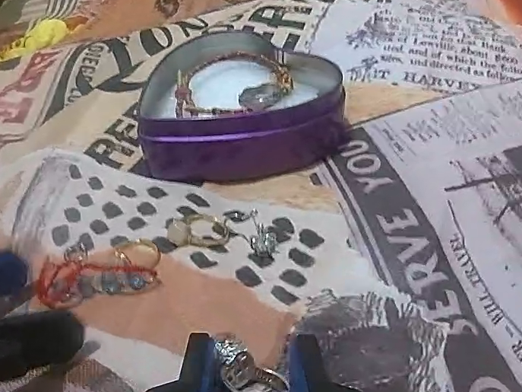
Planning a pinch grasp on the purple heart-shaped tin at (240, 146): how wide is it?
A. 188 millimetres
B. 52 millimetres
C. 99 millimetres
C

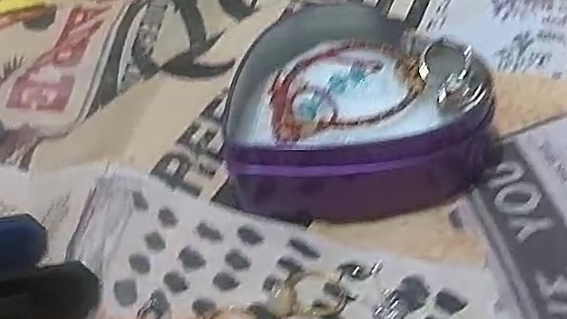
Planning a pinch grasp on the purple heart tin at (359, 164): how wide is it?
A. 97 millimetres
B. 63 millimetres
A

